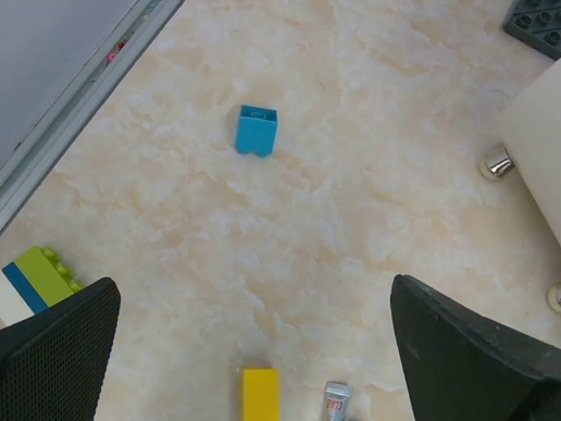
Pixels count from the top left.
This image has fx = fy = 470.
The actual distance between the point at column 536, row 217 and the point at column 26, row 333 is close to 43.4cm.
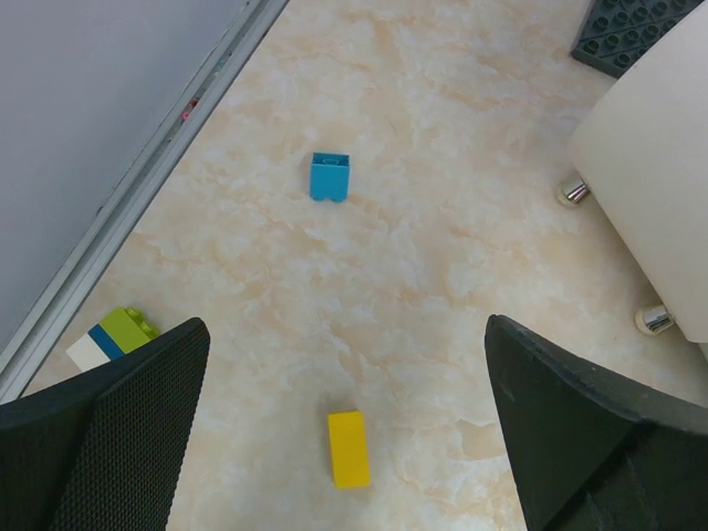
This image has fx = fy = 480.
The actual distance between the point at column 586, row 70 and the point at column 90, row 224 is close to 49.8cm.
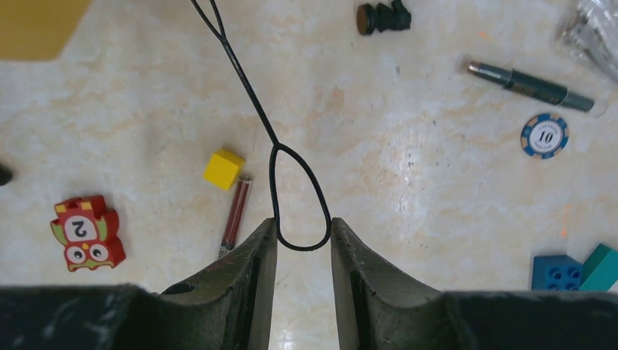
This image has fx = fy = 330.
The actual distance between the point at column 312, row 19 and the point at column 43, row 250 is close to 34.7cm.
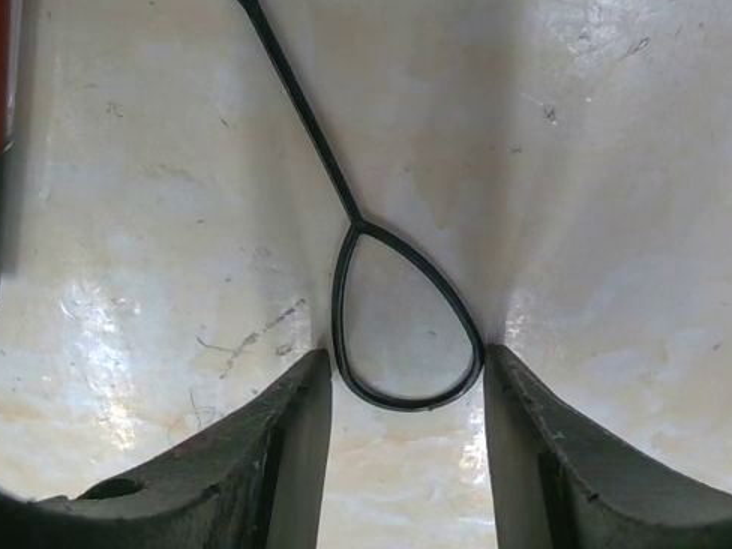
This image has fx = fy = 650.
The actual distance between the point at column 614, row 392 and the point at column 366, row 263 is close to 7.0cm.
